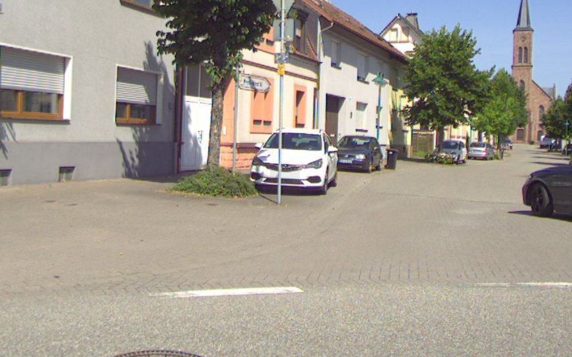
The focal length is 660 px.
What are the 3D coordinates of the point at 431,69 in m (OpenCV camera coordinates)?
(8.89, -6.52, 41.37)

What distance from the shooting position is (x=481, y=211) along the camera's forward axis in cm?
1318

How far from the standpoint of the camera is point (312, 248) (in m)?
8.38

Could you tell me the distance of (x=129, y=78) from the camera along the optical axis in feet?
57.4

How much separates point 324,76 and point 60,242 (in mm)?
25646

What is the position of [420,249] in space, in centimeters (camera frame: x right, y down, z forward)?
(168, 85, 863)

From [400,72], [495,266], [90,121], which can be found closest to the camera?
[495,266]

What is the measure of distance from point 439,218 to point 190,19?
676cm

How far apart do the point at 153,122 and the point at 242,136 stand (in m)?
5.99

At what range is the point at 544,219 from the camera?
11.7 m

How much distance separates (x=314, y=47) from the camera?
30897 mm

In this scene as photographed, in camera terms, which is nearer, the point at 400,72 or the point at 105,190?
the point at 105,190

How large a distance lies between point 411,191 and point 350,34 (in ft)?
69.6

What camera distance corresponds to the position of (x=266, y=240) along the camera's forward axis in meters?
8.71

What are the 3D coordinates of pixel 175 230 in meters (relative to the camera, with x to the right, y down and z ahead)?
(-1.53, 0.69, 9.01)

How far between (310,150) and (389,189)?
10.1 ft

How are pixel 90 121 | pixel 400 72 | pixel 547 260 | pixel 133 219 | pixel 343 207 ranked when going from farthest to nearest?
pixel 400 72 > pixel 90 121 > pixel 343 207 > pixel 133 219 > pixel 547 260

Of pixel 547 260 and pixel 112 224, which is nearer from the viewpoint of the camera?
pixel 547 260

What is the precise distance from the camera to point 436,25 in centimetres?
4434

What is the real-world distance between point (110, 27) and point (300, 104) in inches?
554

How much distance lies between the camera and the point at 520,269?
25.1 feet

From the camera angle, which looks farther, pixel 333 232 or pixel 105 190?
pixel 105 190

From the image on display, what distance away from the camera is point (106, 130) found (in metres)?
16.5
